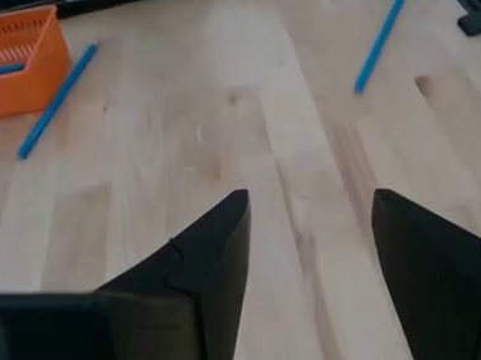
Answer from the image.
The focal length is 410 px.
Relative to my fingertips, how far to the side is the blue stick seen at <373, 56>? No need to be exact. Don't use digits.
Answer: right eighty-two millimetres
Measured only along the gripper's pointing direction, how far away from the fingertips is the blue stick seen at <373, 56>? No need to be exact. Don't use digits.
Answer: three hundred five millimetres
